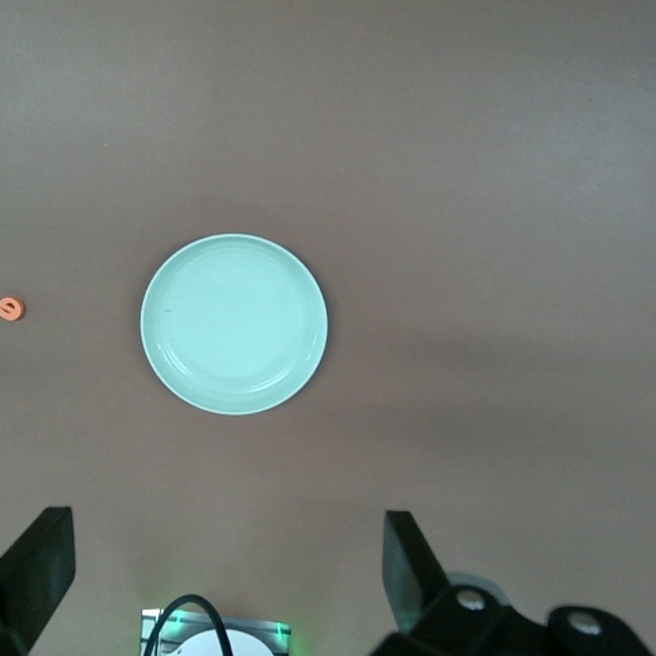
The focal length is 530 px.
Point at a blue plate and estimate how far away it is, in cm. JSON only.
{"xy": [233, 313], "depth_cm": 58.0}
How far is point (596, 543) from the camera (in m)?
0.66
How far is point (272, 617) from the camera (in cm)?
69.5
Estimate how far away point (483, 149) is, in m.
0.54
